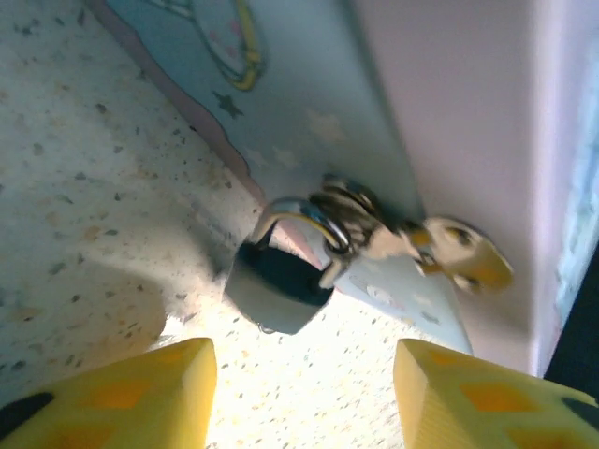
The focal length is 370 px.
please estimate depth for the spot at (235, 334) around 11.6 cm
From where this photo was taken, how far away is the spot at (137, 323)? around 9.0 cm
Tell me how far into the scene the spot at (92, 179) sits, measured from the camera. around 7.5 cm
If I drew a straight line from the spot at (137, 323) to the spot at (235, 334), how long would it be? around 3.4 cm
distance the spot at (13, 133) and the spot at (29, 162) around 0.5 cm
